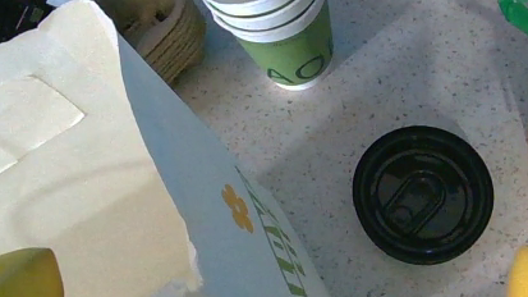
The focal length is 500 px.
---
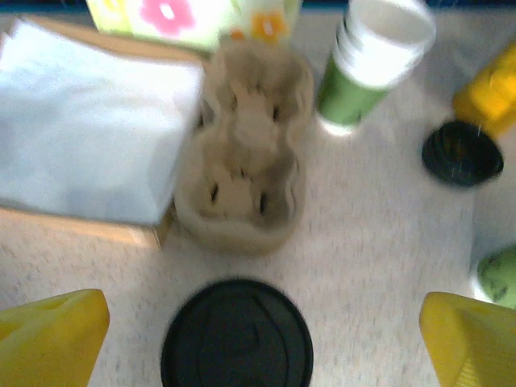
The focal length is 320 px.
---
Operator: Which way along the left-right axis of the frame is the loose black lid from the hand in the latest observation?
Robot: right
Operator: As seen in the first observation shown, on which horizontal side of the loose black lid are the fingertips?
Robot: left
